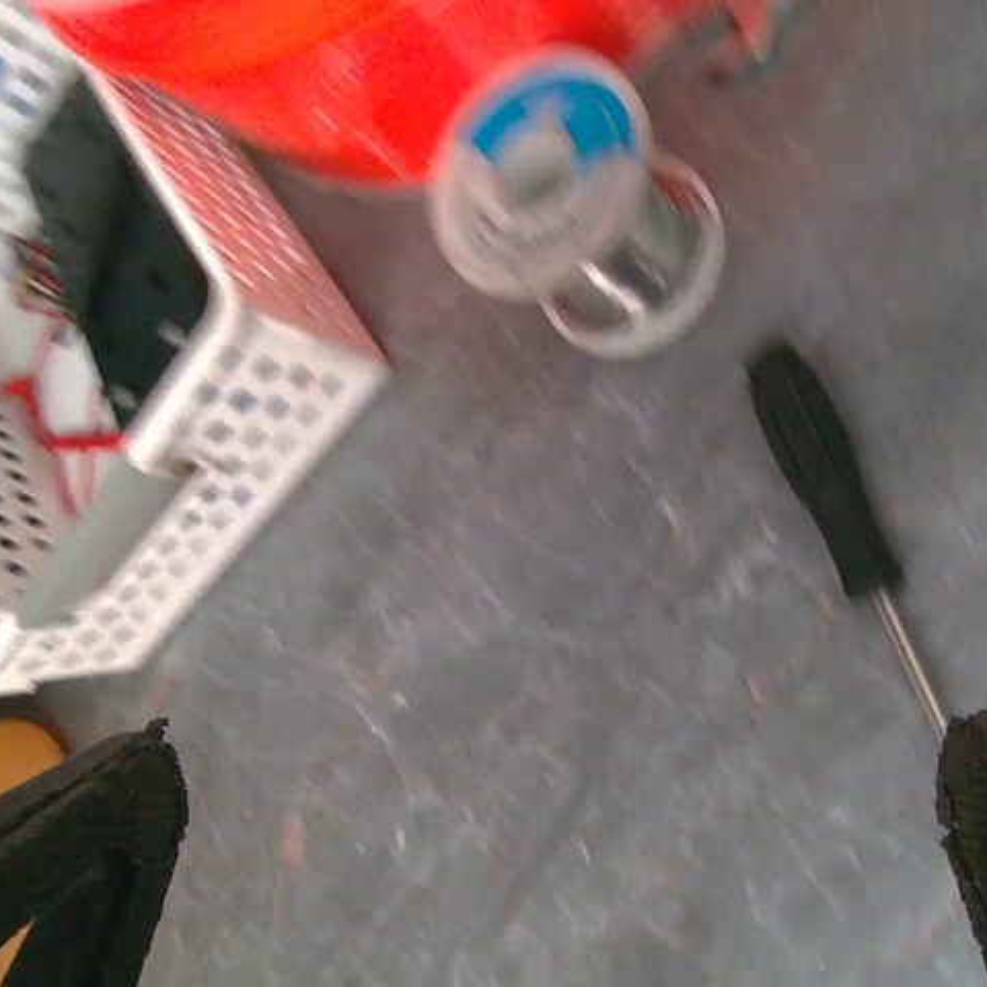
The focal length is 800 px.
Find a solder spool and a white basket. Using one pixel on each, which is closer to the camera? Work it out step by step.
Solder spool: pixel (562, 210), depth ≈ 20.2 cm
White basket: pixel (278, 369), depth ≈ 26.0 cm
Compare the depths: 20.2 < 26.0
Closer: solder spool
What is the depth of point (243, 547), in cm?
33.3
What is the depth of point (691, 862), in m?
0.226
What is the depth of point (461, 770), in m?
0.268
